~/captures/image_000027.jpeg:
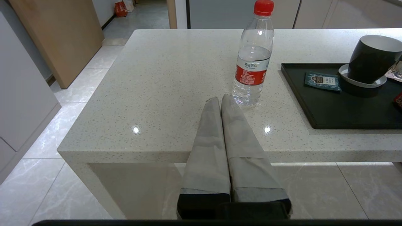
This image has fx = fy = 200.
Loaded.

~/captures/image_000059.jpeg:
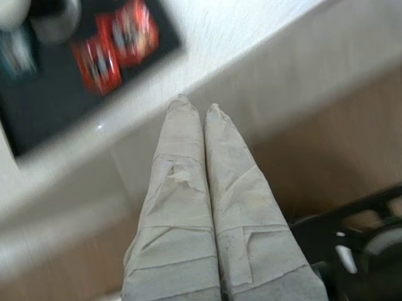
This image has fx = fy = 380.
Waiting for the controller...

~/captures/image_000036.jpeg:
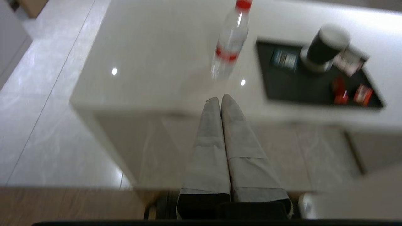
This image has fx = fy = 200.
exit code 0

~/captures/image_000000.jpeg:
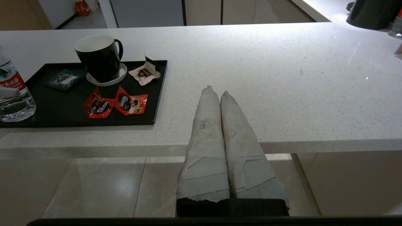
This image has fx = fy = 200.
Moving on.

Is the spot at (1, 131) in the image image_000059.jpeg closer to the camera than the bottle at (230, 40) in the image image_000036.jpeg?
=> No.
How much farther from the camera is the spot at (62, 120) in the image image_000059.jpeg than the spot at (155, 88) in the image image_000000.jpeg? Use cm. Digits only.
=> 7.7
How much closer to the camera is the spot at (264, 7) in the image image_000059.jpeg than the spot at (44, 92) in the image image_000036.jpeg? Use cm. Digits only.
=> 94.6
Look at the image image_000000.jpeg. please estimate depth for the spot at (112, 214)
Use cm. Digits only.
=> 108.4
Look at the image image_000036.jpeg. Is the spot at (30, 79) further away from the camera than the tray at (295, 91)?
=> Yes.
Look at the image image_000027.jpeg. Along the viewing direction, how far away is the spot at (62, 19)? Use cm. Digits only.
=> 175.3
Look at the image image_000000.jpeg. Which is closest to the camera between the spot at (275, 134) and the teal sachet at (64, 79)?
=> spot at (275, 134)
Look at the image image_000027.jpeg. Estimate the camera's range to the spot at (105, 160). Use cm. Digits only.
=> 39.7
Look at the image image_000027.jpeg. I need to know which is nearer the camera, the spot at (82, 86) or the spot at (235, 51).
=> spot at (235, 51)
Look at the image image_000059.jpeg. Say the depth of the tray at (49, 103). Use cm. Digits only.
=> 56.1
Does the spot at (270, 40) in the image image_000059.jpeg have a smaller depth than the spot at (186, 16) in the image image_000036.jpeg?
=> Yes.
